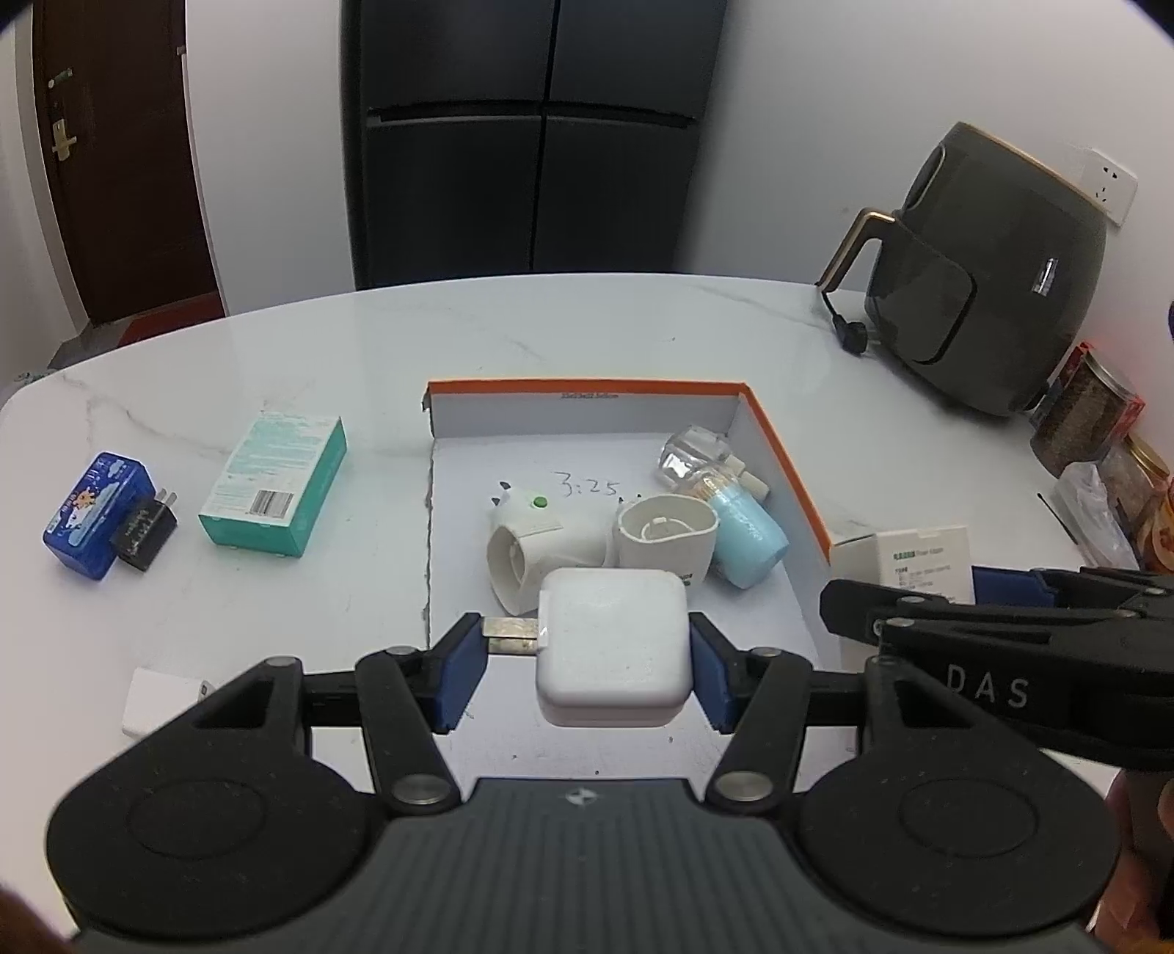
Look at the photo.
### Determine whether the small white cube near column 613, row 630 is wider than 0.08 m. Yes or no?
No.

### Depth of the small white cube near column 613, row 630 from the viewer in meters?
0.135 m.

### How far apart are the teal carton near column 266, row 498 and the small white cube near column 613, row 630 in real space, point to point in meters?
0.258 m.

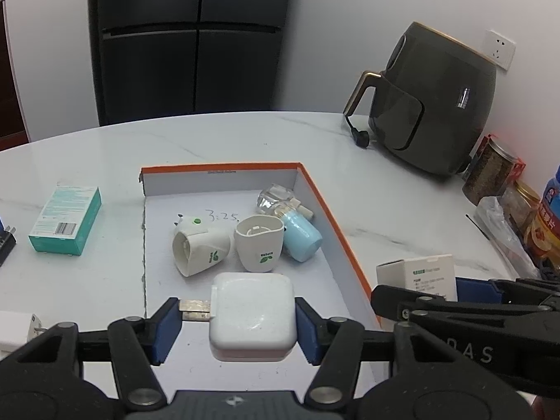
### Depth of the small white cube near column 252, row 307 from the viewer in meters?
0.135 m.

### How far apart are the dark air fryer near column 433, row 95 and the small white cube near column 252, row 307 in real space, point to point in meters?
0.575 m.

